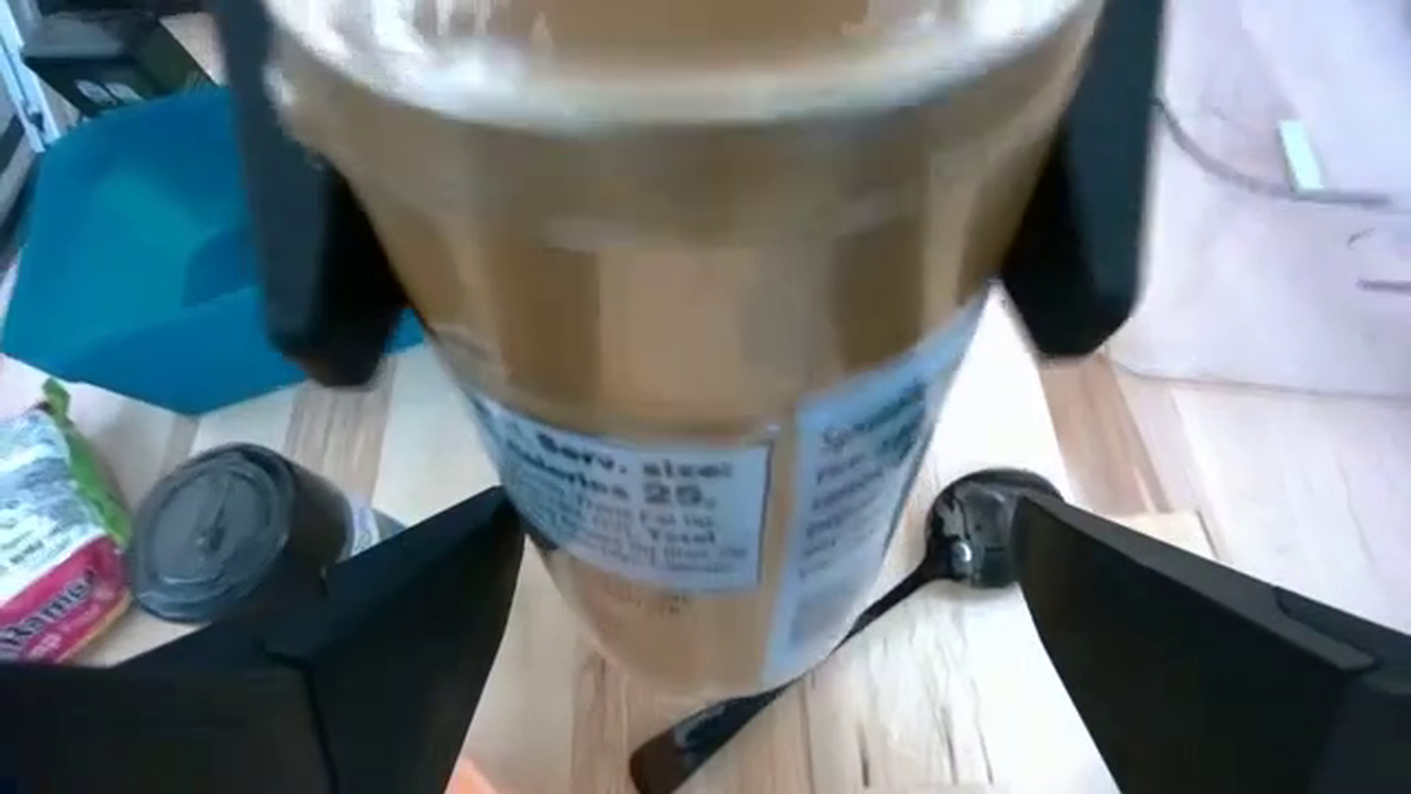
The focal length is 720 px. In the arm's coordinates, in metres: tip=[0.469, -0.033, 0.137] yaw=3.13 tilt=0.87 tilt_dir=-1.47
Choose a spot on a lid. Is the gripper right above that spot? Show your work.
Lid: at (212, 526)
Where the gripper would land: (775, 523)
Error right in the picture: about -0.136 m
Error up in the picture: about 0.020 m
Picture right, in the arm's axes = (cos(yaw), sin(yaw)) = (cos(3.13), sin(3.13)) = (-1.000, 0.012)
Picture up, in the arm's axes = (-sin(yaw), cos(yaw)) = (-0.012, -1.000)
Move = error right * picture right + error up * picture up = -0.136 * (-1.000, 0.012) + 0.020 * (-0.012, -1.000) = (0.136, -0.022) m
New position = tip + move = (0.469, -0.033) + (0.136, -0.022) = (0.605, -0.055) m
Distance to move = sqrt(0.136^2 + (-0.022)^2) = 0.138 m
Lined up (within 0.02 m)? 0.138 >= 0.02, so no
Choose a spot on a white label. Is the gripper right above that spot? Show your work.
White label: at (660, 497)
Where the gripper would land: (775, 523)
Error right in the picture: about -0.008 m
Error up in the picture: about -0.014 m, after correcting for the viewing angle (in raw pixels, the point is above the landing spot)
Picture right, in the arm's axes = (cos(yaw), sin(yaw)) = (cos(3.13), sin(3.13)) = (-1.000, 0.012)
Picture up, in the arm's axes = (-sin(yaw), cos(yaw)) = (-0.012, -1.000)
Move = error right * picture right + error up * picture up = -0.008 * (-1.000, 0.012) + (-0.014) * (-0.012, -1.000) = (0.008, 0.014) m
New position = tip + move = (0.469, -0.033) + (0.008, 0.014) = (0.477, -0.019) m
Distance to move = sqrt(0.008^2 + 0.014^2) = 0.016 m
Lined up (within 0.02 m)? 0.016 < 0.02, so yes
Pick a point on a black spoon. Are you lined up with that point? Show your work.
Black spoon: at (927, 561)
Where the gripper would land: (775, 523)
Error right in the picture: about 0.044 m
Error up in the picture: about 0.032 m, after correcting for the viewing angle (in raw pixels, the point is below the landing spot)
Picture right, in the arm's axes = (cos(yaw), sin(yaw)) = (cos(3.13), sin(3.13)) = (-1.000, 0.012)
Picture up, in the arm's axes = (-sin(yaw), cos(yaw)) = (-0.012, -1.000)
Move = error right * picture right + error up * picture up = 0.044 * (-1.000, 0.012) + 0.032 * (-0.012, -1.000) = (-0.044, -0.031) m
New position = tip + move = (0.469, -0.033) + (-0.044, -0.031) = (0.425, -0.064) m
Distance to move = sqrt((-0.044)^2 + (-0.031)^2) = 0.054 m
Lined up (within 0.02 m)? 0.054 >= 0.02, so no
